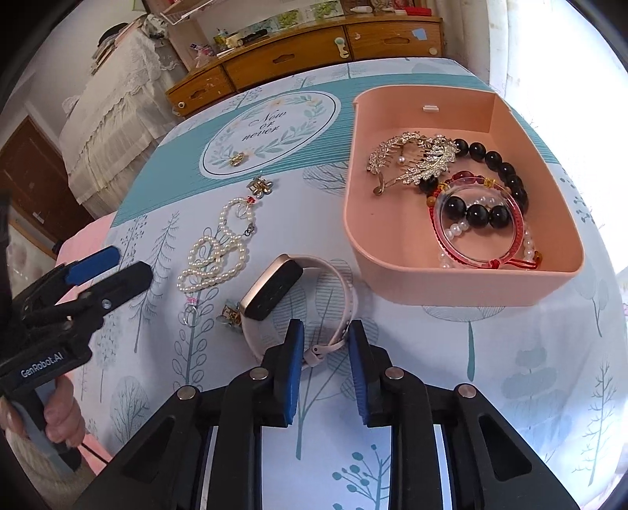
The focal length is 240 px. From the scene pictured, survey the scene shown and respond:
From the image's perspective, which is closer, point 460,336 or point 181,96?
point 460,336

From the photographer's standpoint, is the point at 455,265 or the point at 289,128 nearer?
the point at 455,265

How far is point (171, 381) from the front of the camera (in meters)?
0.142

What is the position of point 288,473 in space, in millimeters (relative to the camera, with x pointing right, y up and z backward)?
(-20, -114, -98)

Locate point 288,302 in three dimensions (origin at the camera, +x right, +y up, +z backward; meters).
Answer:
(-0.022, -0.020, -0.145)

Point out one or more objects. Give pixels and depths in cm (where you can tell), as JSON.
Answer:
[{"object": "small clip", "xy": [232, 314], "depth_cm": 14.3}, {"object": "pink tray", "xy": [364, 251]}, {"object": "gold brooch", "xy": [412, 156], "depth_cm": 16.2}, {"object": "pink smartwatch", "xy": [274, 292], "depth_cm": 13.4}]

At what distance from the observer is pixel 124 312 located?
0.191m

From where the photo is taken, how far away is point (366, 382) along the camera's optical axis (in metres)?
0.074

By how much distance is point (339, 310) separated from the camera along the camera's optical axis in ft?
0.441

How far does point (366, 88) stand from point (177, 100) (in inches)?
39.60

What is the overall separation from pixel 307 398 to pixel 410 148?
190mm

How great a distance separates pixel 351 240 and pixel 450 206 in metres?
0.073

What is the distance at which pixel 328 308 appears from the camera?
0.137 metres

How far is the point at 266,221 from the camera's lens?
18.0cm

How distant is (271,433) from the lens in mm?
112

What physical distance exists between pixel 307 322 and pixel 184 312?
0.105m

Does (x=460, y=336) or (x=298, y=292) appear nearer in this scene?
(x=460, y=336)

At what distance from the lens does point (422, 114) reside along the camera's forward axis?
0.169 m
